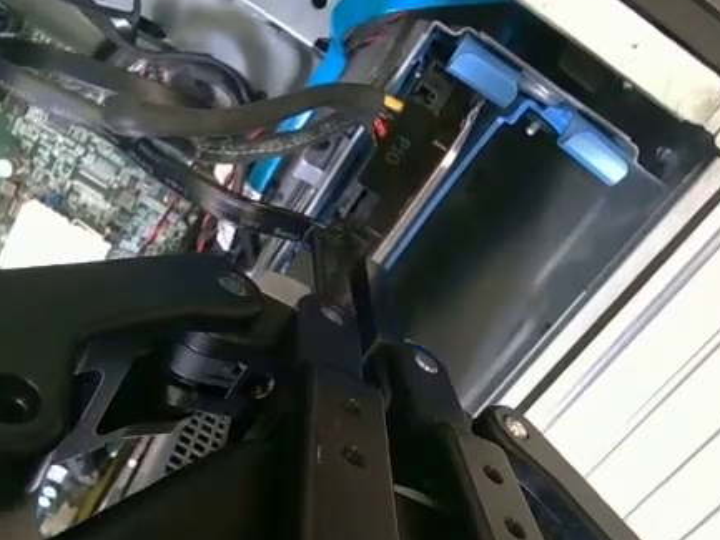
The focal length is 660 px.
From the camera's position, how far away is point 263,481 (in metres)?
0.085

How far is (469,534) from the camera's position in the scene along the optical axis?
8.4 centimetres

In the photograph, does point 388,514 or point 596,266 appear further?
point 596,266

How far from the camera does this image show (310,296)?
0.127m

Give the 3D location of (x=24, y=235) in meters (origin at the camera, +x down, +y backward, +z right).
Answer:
(-0.017, -0.309, -0.163)

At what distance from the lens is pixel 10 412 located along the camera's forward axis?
0.231 feet

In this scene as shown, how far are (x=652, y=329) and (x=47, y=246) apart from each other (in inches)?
12.07

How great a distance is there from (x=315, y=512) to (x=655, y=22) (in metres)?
0.120

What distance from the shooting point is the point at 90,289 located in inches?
3.65

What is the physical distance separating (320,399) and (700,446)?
13.65 inches

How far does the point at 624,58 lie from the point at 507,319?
8.6cm

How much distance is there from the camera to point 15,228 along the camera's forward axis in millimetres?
308

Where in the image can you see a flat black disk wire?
(143, 92)

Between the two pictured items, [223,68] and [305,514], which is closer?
[305,514]

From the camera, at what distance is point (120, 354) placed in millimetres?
93

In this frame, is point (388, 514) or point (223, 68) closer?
point (388, 514)

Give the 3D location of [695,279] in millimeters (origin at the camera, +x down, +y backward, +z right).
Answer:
(5, -335, 165)

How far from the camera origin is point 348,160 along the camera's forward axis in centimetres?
17.5
